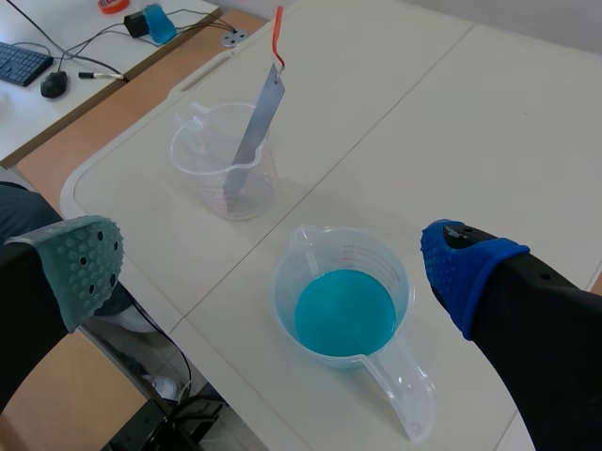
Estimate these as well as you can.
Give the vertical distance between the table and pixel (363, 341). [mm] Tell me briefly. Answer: Its height is 18 mm.
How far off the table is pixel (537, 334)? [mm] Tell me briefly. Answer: It's 232 mm up.
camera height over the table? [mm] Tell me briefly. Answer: The camera is at 312 mm.
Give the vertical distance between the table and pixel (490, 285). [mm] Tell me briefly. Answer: It's 225 mm up.
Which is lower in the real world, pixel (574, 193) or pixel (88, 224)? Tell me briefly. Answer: It's pixel (574, 193).
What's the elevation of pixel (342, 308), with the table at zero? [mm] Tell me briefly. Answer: It's 19 mm up.
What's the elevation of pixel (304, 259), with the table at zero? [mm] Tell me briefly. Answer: It's 67 mm up.
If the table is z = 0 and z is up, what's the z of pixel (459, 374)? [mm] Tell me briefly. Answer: It's 0 mm up.
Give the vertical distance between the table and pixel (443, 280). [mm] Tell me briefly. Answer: It's 212 mm up.
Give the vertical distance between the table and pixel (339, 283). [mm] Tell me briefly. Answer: Its height is 28 mm.
